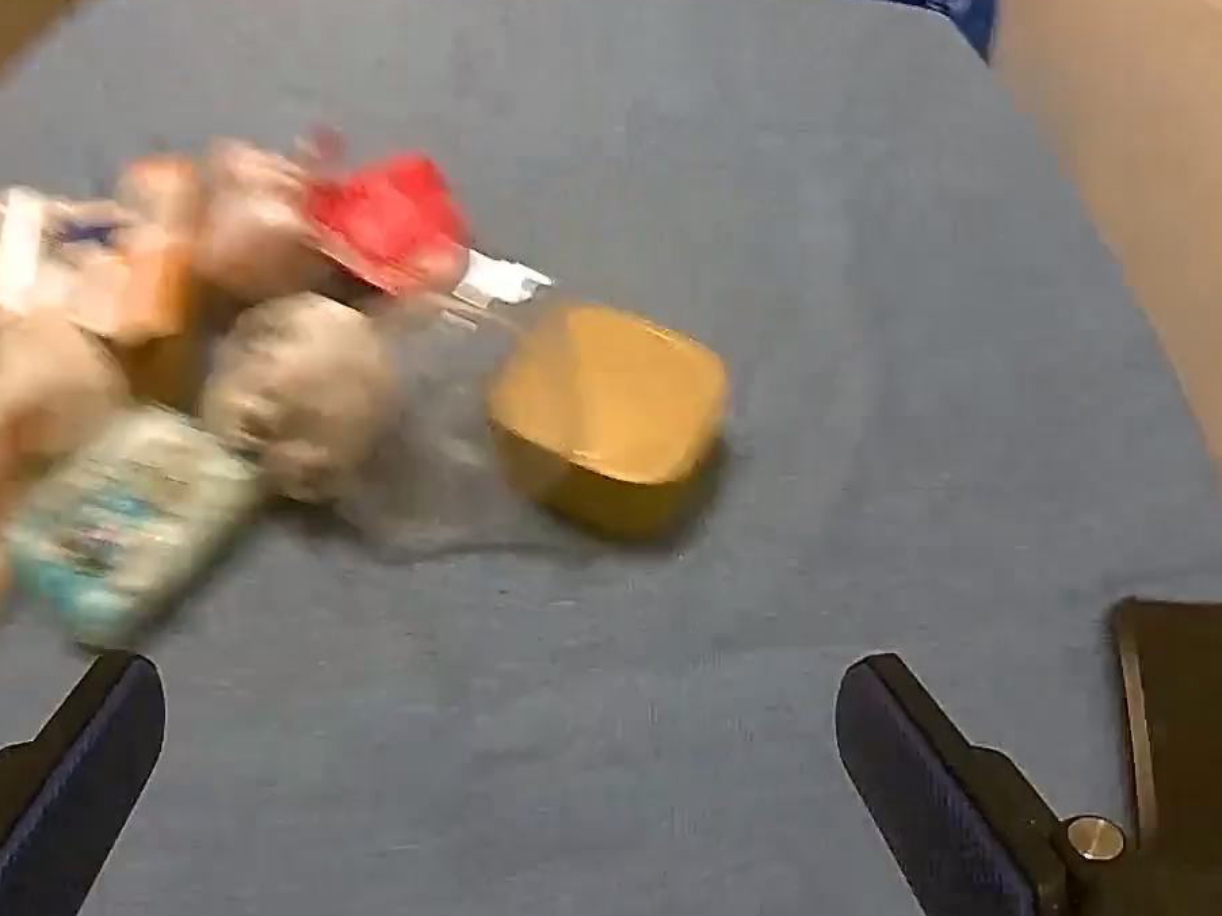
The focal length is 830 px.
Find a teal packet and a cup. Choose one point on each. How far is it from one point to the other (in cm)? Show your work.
Teal packet: pixel (138, 522), depth ≈ 25.1 cm
Cup: pixel (606, 420), depth ≈ 26.1 cm
Offset in the image plane ≈ 15.4 cm
Depth offset = 26.1 − 25.1 = 1.0 cm
Straight-line distance = √(offset in the image plane² + depth offset²) = √(15.4² + 1.0²) = 15.4 cm
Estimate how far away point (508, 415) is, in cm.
26.5
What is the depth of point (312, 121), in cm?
43.7
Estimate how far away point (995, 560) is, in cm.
25.7
